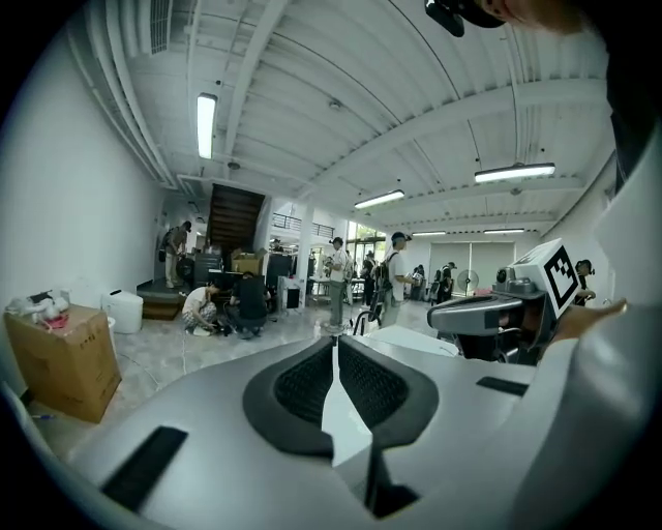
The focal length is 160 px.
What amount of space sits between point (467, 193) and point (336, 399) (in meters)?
3.614

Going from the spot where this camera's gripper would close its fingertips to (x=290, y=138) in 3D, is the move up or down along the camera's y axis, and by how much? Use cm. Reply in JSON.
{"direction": "up", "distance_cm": 181.3}

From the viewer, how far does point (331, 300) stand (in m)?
2.912

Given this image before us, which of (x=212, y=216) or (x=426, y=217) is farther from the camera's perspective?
(x=426, y=217)

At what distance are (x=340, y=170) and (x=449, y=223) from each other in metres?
3.695

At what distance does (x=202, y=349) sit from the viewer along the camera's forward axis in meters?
1.439

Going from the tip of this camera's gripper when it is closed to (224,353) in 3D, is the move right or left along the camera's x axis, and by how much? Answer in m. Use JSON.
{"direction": "left", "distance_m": 1.315}

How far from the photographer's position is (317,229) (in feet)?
14.850

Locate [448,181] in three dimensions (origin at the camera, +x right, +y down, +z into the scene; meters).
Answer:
(2.118, -1.503, 2.320)

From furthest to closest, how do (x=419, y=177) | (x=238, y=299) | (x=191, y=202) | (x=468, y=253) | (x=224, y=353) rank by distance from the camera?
(x=468, y=253) → (x=191, y=202) → (x=419, y=177) → (x=238, y=299) → (x=224, y=353)

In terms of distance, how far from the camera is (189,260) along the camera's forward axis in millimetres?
2567

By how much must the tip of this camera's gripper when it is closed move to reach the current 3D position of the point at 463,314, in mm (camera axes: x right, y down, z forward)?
(120, -3, 14)

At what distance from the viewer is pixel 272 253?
146.07 inches

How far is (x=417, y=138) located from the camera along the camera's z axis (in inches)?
61.81

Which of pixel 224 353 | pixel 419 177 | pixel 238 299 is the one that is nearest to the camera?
pixel 224 353

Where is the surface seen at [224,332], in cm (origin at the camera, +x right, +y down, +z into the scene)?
(-159.2, 102.7, 191.6)

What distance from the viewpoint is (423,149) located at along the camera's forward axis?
174.2 centimetres

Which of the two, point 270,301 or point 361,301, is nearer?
point 270,301

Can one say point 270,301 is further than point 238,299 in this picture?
Yes

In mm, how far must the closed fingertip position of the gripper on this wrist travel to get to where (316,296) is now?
4114

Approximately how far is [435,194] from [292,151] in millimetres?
2866

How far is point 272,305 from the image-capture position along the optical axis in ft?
10.762

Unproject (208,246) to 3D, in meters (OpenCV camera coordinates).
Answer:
(-3.243, -0.416, 3.421)

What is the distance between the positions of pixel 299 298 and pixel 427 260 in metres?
4.088

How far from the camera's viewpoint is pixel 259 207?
3.891m

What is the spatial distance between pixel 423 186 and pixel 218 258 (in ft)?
14.530

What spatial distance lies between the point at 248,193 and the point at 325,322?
11.421 feet
